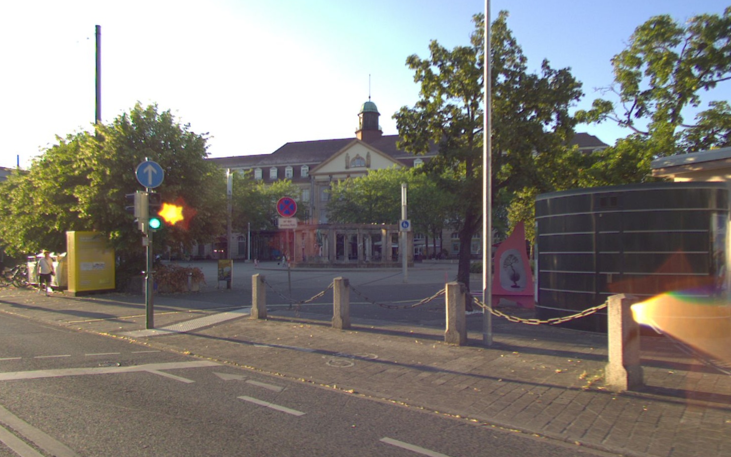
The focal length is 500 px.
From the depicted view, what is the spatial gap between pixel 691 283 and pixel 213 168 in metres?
16.8

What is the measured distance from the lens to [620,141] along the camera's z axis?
2100 centimetres

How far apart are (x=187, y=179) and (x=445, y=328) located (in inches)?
519

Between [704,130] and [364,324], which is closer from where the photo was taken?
[364,324]

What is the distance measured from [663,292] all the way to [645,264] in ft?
1.84

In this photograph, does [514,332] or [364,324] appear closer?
[514,332]

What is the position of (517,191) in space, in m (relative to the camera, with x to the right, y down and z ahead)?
(3.79, -0.88, 12.63)

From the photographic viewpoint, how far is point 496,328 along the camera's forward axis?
10326 millimetres

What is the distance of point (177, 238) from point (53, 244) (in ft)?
32.8

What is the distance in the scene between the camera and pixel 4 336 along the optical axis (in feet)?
33.3

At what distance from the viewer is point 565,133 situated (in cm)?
1341

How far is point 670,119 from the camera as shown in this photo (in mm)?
18716

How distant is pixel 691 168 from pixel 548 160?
3.45 meters

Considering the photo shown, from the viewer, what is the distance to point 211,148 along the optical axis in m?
21.3

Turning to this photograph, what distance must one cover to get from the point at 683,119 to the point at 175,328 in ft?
60.2

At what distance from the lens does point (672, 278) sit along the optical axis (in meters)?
8.84

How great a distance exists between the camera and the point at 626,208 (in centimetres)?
915

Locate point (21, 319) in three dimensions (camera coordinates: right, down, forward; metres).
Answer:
(-9.79, 2.52, 13.66)

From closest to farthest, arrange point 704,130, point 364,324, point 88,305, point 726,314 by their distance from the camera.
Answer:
point 726,314, point 364,324, point 88,305, point 704,130

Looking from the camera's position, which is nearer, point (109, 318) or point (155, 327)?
point (155, 327)

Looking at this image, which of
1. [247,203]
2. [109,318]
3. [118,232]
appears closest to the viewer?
[109,318]

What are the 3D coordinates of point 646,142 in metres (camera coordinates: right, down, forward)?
(10.68, -3.17, 19.47)

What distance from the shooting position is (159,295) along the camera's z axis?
1894 cm
